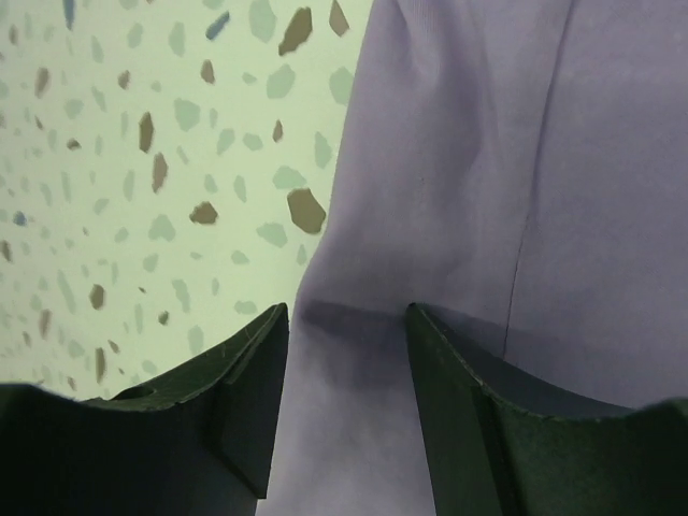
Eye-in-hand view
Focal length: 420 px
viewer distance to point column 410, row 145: 14.5 cm
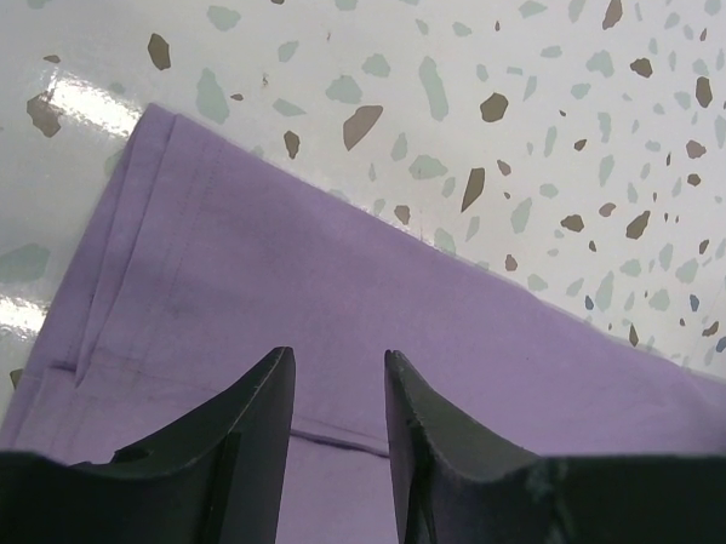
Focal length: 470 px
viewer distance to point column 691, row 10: 30.3 cm
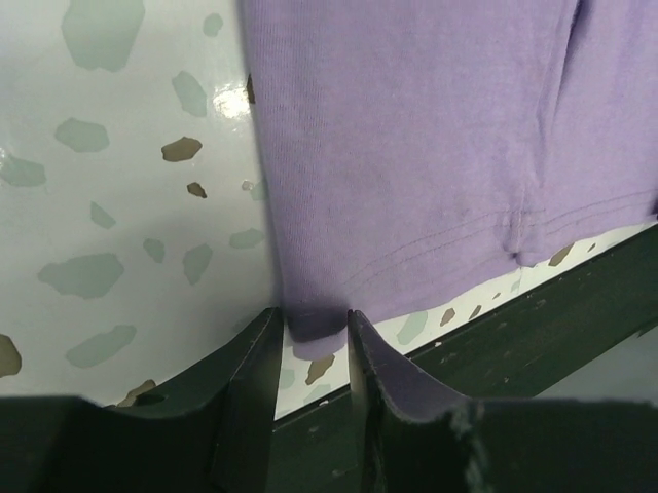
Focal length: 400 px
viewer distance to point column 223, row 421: 6.5 cm
